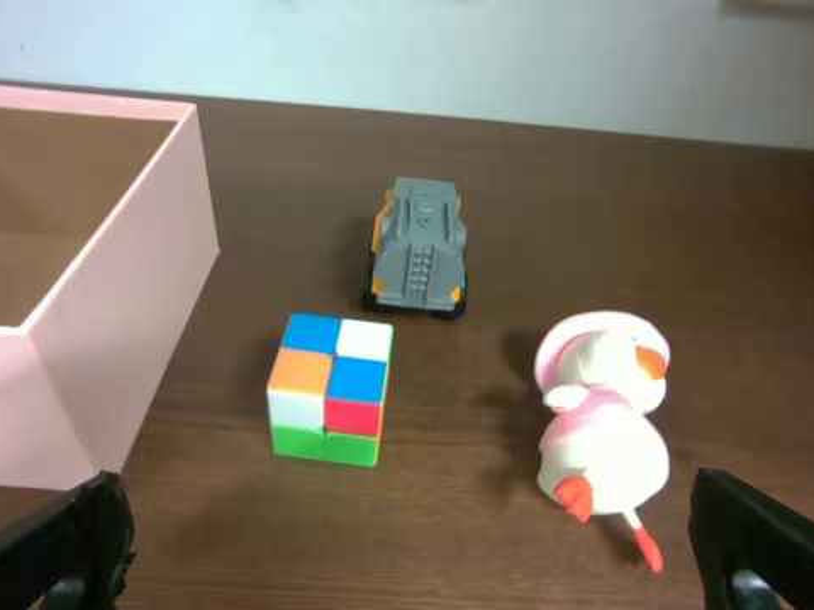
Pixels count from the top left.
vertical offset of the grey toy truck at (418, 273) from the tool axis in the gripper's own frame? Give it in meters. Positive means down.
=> +0.04
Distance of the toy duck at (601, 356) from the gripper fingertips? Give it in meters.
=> 0.20
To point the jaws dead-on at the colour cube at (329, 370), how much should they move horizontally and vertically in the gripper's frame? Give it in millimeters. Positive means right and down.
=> [-30, +57]
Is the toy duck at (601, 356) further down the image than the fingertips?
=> no
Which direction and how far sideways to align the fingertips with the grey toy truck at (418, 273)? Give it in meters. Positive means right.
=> +0.01
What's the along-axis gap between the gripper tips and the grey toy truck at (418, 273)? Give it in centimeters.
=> 21
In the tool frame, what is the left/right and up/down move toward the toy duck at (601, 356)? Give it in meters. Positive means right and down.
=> [+0.10, +0.07]
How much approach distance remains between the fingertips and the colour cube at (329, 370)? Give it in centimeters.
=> 14
